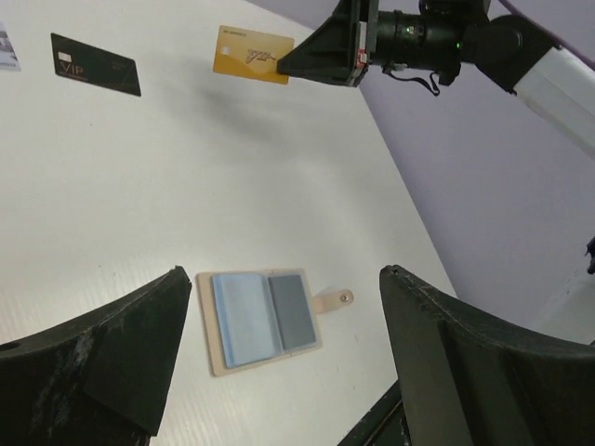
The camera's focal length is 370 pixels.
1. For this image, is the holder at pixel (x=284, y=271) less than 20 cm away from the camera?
No
